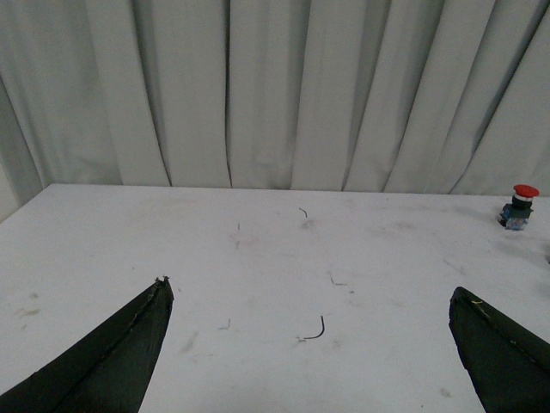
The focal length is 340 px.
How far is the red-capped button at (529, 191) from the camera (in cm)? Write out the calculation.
Real size ≈ 3.8 cm
Opposite edges: (516, 191), (539, 191)
Apparent size = 539 - 516 = 23 px
Depth = focal length · real size / apparent size = 340 · 3.8 / 23 = 56.2 cm
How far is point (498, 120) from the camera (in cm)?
60.7
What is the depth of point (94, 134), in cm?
63.6
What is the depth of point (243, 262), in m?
0.506
